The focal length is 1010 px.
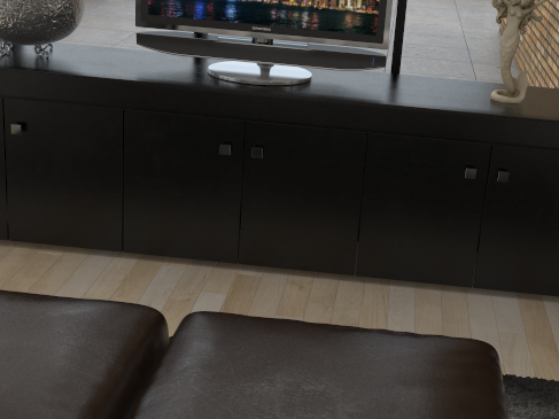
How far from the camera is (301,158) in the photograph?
384 centimetres

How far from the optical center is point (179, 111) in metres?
3.76

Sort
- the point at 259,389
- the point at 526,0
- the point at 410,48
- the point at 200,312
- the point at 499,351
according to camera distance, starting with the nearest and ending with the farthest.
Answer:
the point at 259,389 < the point at 200,312 < the point at 499,351 < the point at 526,0 < the point at 410,48

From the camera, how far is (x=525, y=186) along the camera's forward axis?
12.3 feet

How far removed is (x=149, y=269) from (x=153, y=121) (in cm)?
58

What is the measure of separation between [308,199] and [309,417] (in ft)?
6.30

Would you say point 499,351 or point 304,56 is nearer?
point 499,351

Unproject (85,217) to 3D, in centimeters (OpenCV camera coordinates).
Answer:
(-76, 3, 403)

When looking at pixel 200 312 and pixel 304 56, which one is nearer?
pixel 200 312

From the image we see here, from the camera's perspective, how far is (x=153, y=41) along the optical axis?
4.01 m

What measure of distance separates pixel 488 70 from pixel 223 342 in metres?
2.43

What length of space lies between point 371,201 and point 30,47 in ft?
5.06

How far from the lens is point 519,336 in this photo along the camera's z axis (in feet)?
11.7

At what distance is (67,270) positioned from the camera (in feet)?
12.9

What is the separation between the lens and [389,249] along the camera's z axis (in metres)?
3.91

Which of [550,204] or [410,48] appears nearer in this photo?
[550,204]

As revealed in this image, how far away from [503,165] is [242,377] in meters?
1.89

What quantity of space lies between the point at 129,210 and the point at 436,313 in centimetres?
126

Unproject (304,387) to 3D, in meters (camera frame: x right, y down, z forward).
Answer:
(0.05, 0.38, 2.15)

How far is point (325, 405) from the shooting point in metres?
2.07

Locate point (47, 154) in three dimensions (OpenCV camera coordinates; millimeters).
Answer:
(-890, -210, 3970)

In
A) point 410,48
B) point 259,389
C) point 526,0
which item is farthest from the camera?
point 410,48

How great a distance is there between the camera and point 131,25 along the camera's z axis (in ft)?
14.7
